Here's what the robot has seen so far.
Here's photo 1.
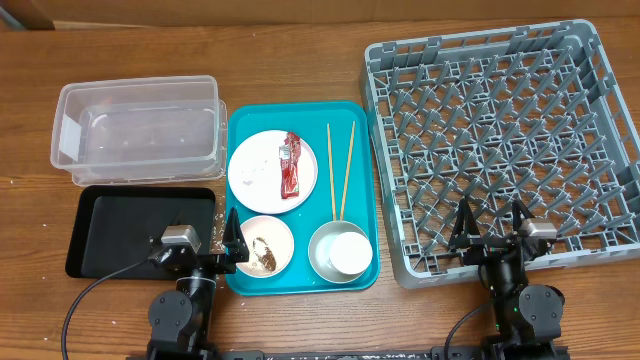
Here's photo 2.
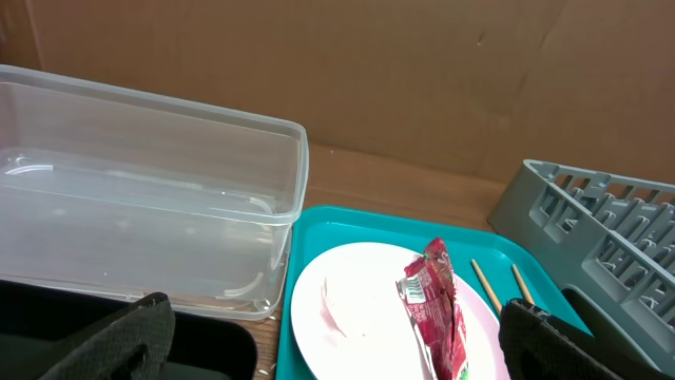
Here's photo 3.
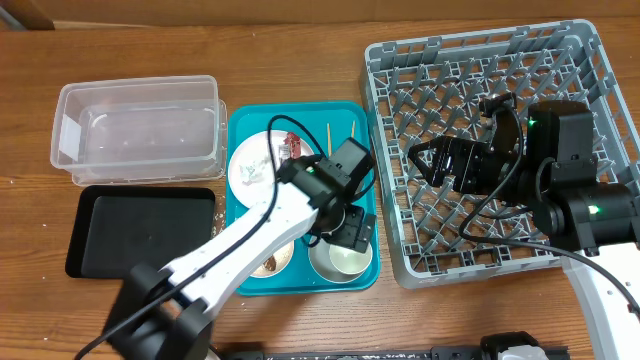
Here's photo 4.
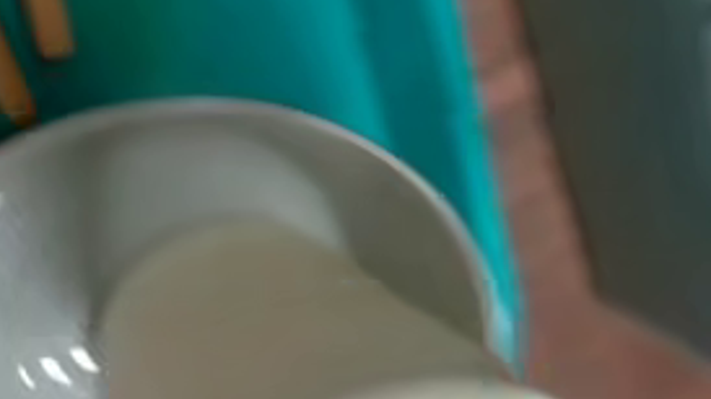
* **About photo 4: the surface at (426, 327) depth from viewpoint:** 4.8 inches
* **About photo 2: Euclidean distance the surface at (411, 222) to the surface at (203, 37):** 16.8 inches
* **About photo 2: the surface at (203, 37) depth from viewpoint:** 21.0 inches
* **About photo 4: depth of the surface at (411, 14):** 6.8 inches
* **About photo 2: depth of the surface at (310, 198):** 17.9 inches
